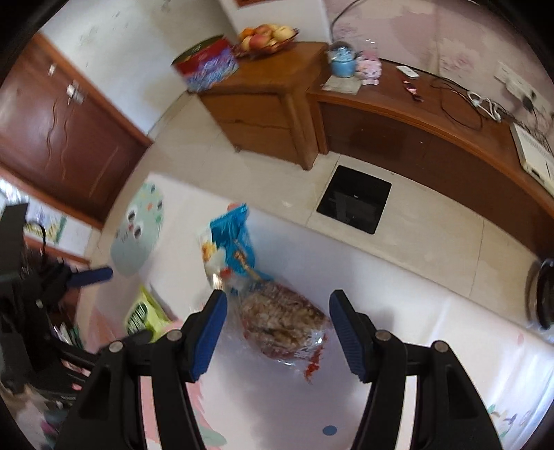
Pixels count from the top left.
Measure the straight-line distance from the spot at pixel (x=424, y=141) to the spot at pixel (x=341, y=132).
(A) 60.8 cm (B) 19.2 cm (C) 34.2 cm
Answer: (C)
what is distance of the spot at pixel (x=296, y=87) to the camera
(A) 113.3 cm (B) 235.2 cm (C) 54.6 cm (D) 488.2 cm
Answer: (C)
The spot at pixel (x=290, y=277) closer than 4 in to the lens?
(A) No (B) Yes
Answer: (A)
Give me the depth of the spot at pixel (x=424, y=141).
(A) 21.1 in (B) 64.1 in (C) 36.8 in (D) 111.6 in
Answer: (A)
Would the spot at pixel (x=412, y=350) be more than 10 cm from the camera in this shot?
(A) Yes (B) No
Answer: (B)
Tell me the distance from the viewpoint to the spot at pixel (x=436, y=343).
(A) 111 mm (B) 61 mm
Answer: (B)
